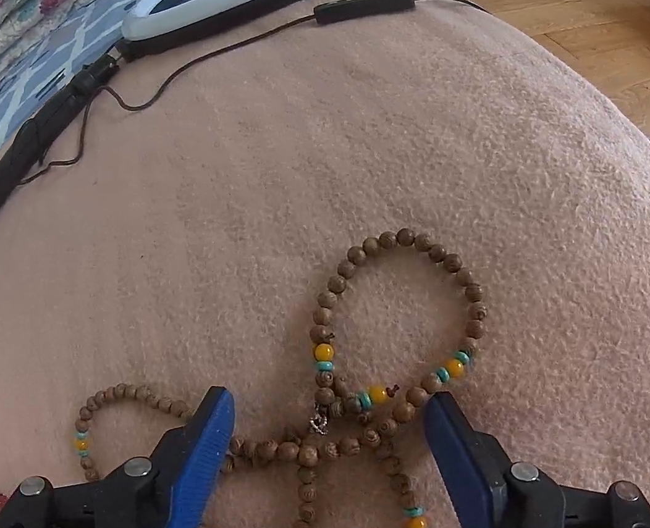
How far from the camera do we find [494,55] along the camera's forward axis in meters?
0.177

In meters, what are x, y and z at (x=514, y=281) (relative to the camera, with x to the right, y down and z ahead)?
(0.067, 0.005, 0.123)

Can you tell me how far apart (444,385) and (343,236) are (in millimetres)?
67

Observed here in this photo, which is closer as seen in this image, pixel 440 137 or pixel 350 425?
pixel 350 425

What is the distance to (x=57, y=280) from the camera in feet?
0.607

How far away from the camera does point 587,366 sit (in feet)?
0.341

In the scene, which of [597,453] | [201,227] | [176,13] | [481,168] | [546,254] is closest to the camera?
[597,453]

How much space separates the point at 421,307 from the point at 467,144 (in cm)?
7.8

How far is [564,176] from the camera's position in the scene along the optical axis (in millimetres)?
135

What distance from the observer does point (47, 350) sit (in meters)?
0.165

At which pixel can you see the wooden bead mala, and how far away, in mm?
(386, 359), 122 mm

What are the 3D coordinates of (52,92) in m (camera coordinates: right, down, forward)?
(-0.357, -0.237, 0.371)

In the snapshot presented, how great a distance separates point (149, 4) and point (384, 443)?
18.05 inches

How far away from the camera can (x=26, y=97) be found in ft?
1.402

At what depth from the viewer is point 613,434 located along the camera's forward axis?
0.301 feet

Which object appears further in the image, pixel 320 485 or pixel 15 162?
pixel 15 162

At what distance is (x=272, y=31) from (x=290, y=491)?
0.905ft

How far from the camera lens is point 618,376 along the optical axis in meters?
0.099
